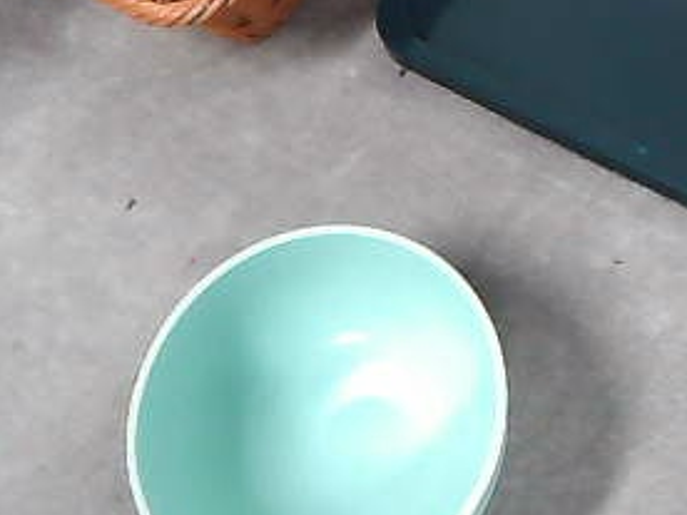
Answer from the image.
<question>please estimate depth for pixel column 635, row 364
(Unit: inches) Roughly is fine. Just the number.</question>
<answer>14</answer>
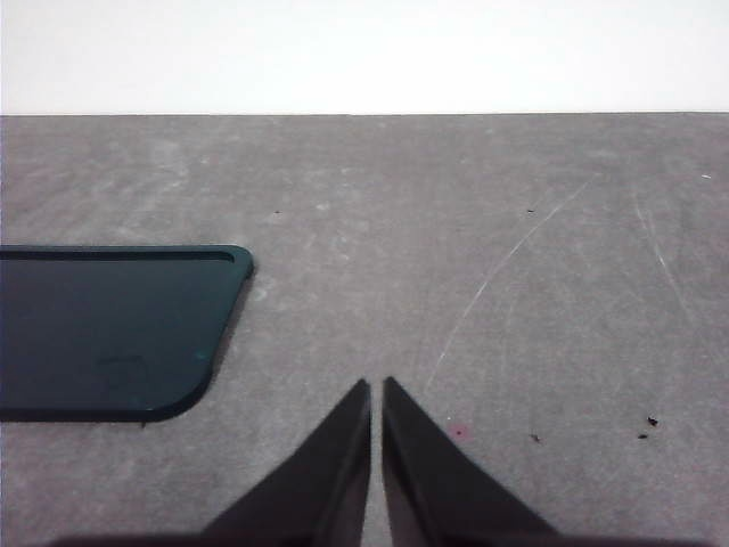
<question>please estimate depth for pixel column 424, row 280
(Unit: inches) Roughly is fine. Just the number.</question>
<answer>14</answer>
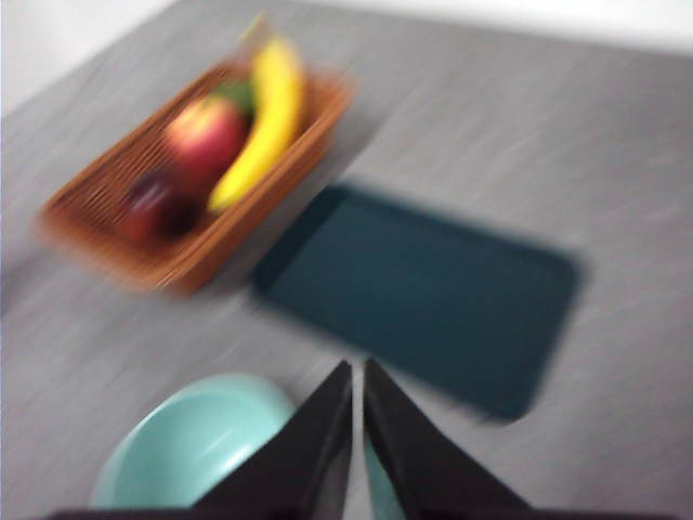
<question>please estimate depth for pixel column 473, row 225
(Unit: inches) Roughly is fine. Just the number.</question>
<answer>18</answer>
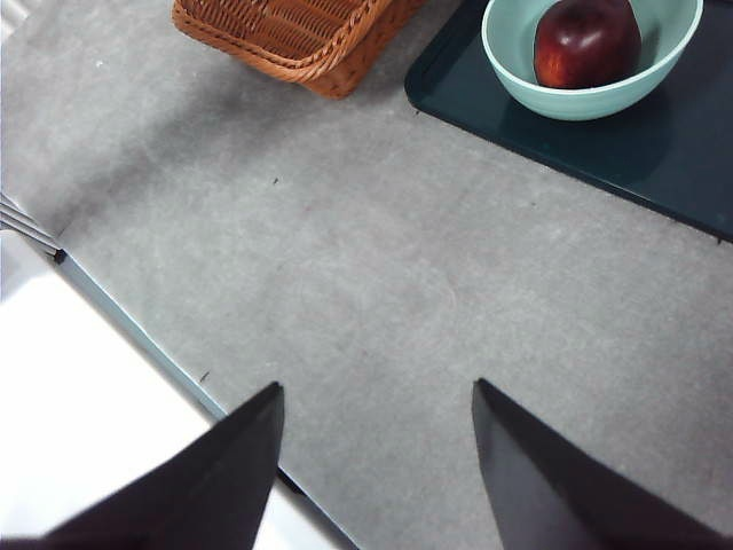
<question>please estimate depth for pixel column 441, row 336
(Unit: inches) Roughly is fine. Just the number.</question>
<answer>12</answer>
